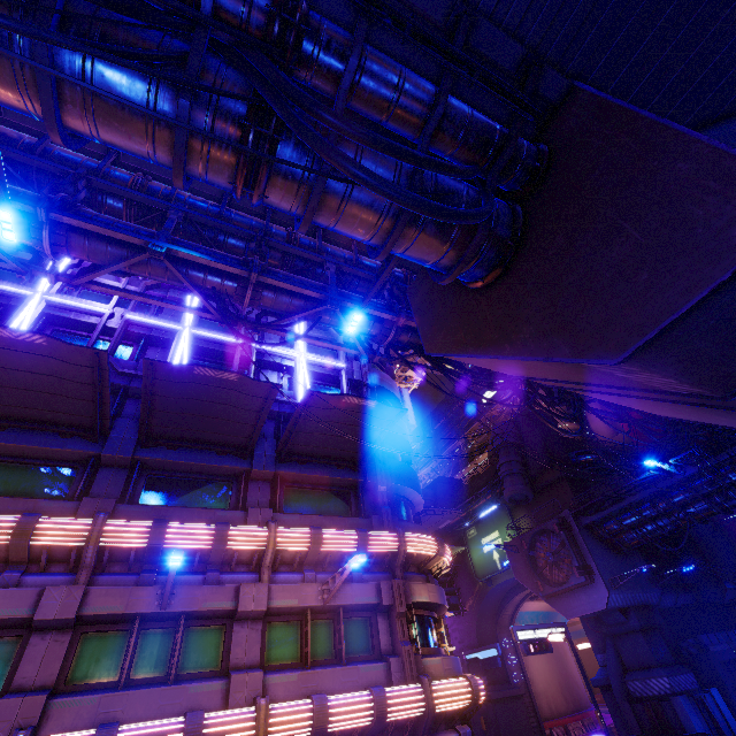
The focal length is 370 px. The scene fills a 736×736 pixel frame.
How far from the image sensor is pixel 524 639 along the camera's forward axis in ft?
82.1

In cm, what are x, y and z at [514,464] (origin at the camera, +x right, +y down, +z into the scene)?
(1442, 944, 3619)

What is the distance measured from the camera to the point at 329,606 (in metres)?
12.6

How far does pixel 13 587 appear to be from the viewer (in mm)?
9727

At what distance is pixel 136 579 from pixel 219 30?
13.3 meters

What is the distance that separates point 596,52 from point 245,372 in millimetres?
16719

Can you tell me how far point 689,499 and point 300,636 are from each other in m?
24.0

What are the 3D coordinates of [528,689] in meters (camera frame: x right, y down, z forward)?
(16.21, 32.48, 37.19)

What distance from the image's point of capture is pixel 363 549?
1381 centimetres

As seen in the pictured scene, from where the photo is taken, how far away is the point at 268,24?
5066mm

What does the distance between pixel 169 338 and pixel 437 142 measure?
14.8m

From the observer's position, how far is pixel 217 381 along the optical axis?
11.9m

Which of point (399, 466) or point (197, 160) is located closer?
point (197, 160)

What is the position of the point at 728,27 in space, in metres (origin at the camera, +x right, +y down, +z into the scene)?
(6.61, -6.25, 6.74)

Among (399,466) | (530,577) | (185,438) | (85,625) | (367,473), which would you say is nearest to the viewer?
(85,625)

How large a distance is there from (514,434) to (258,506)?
3159 cm

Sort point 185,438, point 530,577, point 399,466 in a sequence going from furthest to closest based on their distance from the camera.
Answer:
point 530,577 > point 399,466 > point 185,438

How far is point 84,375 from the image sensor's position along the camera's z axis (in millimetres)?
11086

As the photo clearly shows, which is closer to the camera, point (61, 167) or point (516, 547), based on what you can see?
point (61, 167)

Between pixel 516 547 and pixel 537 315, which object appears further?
pixel 516 547

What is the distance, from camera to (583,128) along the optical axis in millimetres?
6340

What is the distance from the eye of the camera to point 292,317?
38.9ft

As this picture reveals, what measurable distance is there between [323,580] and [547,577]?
71.2ft
